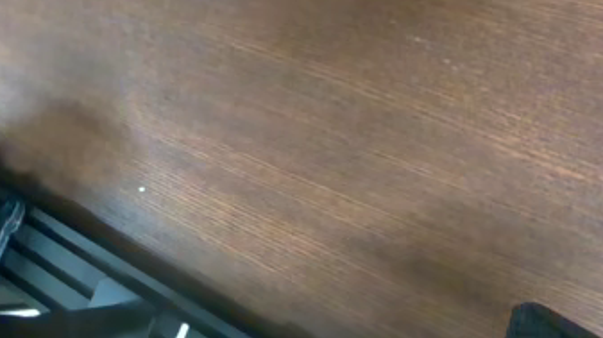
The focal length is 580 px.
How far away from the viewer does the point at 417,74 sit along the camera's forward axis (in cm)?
33.6

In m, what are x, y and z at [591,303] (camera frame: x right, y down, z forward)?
(0.135, 0.062, 0.298)

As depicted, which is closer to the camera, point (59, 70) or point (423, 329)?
point (423, 329)

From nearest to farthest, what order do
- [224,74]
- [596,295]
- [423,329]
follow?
[596,295]
[423,329]
[224,74]

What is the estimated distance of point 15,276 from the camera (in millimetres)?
388

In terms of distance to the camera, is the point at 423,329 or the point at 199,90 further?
the point at 199,90

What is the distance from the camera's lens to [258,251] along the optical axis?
35.4 cm

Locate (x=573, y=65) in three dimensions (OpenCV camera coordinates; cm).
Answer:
(13.7, -5.4, 31.1)

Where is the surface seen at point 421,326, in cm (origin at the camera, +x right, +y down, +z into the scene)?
(6.1, 8.1, 32.1)

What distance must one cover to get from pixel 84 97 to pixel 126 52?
4.6 centimetres

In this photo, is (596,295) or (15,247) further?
(15,247)

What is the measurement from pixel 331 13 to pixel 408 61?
0.057m

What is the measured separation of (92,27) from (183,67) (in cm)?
9.1

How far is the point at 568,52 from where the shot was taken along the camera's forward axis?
312 millimetres

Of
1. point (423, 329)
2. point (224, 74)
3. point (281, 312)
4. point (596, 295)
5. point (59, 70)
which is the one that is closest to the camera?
point (596, 295)

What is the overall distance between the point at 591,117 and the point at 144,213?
26.6cm

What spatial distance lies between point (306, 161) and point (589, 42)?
0.161 metres

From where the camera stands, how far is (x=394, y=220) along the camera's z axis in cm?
33.1

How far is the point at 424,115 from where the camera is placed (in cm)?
33.1

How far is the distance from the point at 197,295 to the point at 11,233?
143mm

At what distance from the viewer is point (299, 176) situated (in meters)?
0.351

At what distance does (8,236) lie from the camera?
1.274ft

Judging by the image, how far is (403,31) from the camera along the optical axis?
1.119 feet
